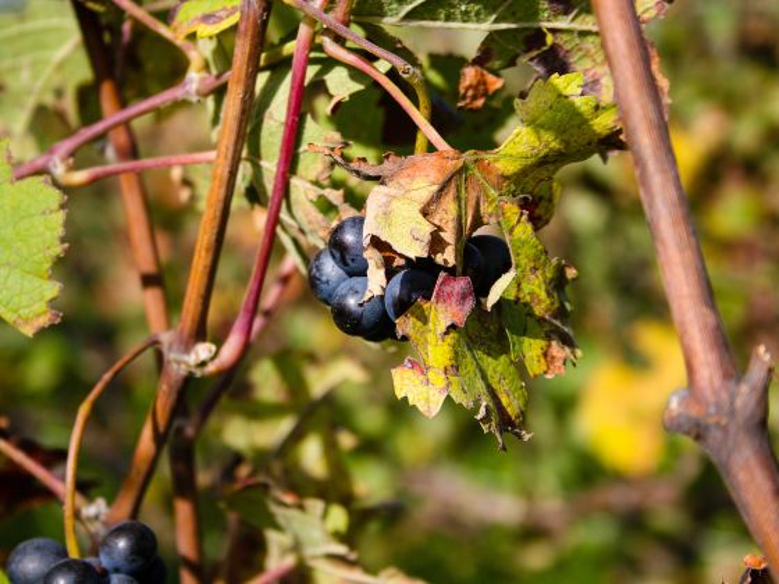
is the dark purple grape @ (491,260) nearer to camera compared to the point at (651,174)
no
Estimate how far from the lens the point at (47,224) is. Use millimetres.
452mm
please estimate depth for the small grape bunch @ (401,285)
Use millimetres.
401mm
